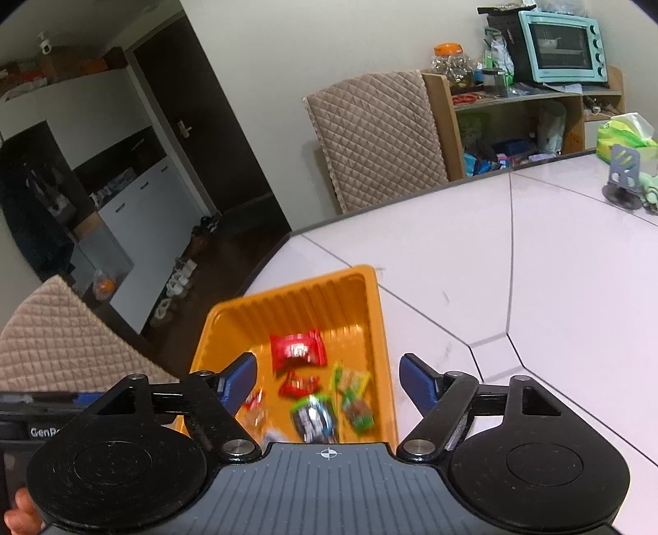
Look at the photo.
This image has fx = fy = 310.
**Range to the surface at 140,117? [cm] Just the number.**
215.9

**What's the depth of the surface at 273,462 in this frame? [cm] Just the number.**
5.3

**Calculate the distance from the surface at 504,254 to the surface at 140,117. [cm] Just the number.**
308.5

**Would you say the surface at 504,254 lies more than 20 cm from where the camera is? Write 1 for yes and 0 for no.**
1

